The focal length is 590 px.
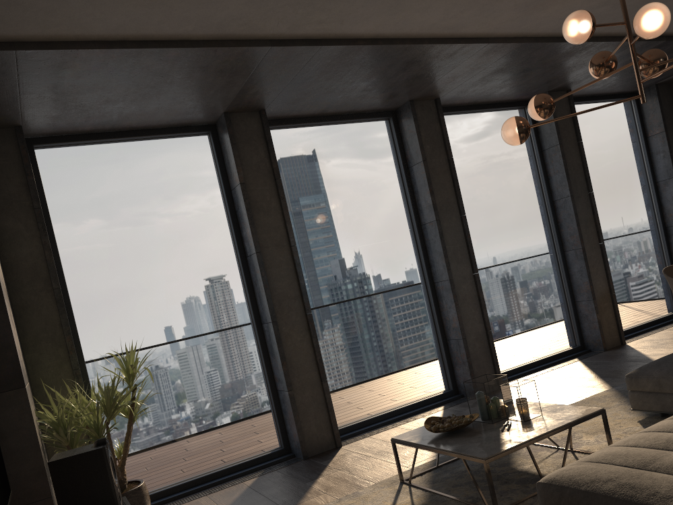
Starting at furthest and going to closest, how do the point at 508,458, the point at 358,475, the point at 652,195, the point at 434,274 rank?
the point at 652,195 → the point at 434,274 → the point at 358,475 → the point at 508,458

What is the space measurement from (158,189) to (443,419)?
118 inches

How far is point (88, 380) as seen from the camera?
4520mm

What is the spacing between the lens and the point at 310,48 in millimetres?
4265

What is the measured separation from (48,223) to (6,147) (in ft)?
1.97

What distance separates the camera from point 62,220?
468 centimetres

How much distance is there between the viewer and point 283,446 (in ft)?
16.8

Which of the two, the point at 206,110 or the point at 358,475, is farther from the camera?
the point at 206,110

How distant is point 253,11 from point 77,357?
8.74 feet

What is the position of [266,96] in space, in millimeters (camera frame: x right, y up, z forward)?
(-569, 1261, 4971)

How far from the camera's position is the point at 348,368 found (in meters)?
5.57

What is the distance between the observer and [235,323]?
16.9 feet

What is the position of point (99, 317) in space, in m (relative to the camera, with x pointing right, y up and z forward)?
(-1.88, -0.51, 4.67)

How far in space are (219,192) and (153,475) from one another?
96.3 inches

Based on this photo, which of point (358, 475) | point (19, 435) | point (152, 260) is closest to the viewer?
point (19, 435)

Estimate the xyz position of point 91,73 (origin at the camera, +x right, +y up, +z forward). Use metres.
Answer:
(-1.53, 1.12, 3.85)

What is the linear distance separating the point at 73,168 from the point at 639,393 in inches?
178

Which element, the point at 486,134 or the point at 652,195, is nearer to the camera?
the point at 486,134

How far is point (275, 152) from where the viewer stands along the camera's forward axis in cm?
560

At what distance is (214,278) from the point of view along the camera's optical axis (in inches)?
202

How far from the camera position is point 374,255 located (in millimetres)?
5894

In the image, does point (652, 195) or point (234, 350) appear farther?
point (652, 195)

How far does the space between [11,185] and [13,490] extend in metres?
2.27
